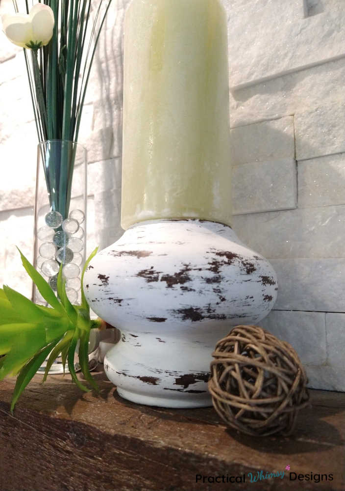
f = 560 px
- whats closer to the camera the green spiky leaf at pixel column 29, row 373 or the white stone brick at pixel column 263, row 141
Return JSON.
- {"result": "green spiky leaf"}
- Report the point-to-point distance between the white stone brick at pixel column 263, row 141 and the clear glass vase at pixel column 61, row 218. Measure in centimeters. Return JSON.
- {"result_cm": 19.7}
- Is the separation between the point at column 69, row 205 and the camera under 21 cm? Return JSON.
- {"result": false}
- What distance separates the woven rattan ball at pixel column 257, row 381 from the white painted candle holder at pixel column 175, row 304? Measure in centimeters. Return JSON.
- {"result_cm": 7.9}
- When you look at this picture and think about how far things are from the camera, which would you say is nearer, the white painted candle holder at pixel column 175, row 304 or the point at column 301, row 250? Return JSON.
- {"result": "white painted candle holder at pixel column 175, row 304"}
